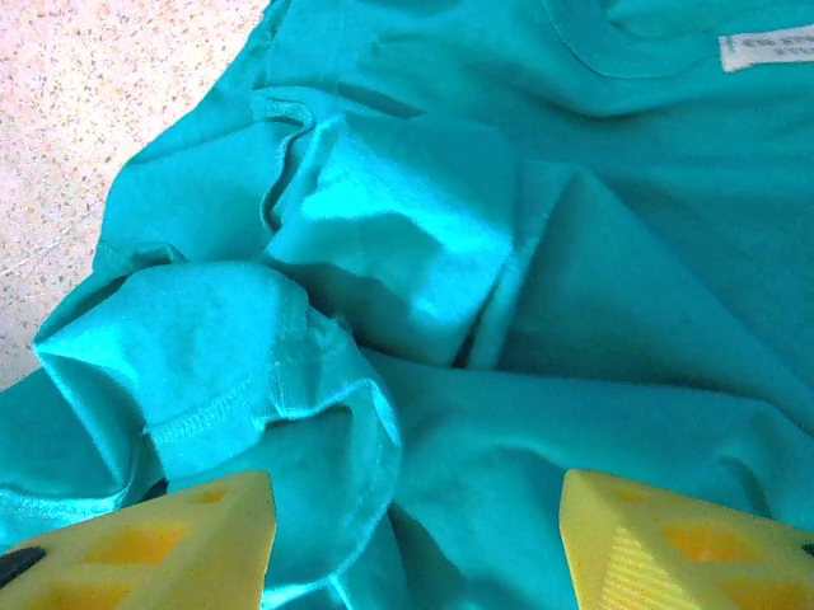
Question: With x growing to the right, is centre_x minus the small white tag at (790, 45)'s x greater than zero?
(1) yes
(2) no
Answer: (2)

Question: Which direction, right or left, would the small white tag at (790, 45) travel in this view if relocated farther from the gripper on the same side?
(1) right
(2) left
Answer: (1)

